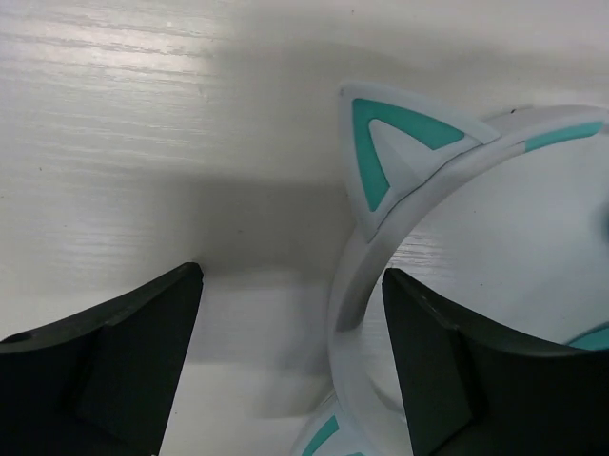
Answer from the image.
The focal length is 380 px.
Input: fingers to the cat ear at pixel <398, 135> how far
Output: 6.8 cm
